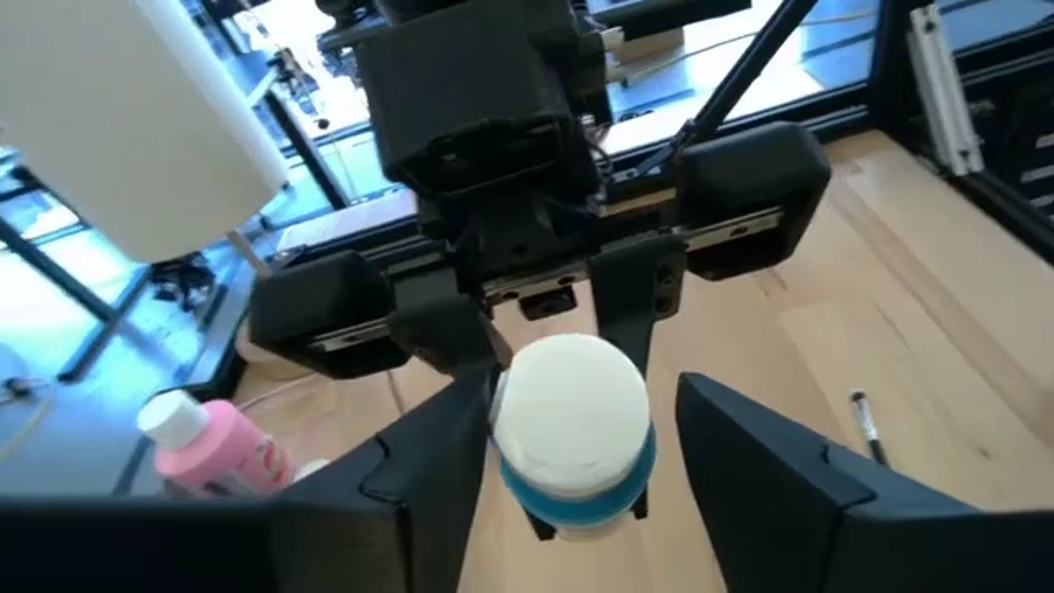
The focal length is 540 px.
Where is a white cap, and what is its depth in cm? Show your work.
Pixel: (570, 415)
Opposite edges: (536, 487), (608, 343)
Span in the image = sqrt((608 - 536)**2 + (487 - 343)**2) = 161 px
Physical span ~ 2.7 cm
Distance = focal length * physical span / span in the image = 540 * 2.7 / 161 = 9.1 cm
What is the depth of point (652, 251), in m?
0.15
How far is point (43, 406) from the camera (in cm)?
215.9
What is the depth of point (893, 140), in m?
0.53
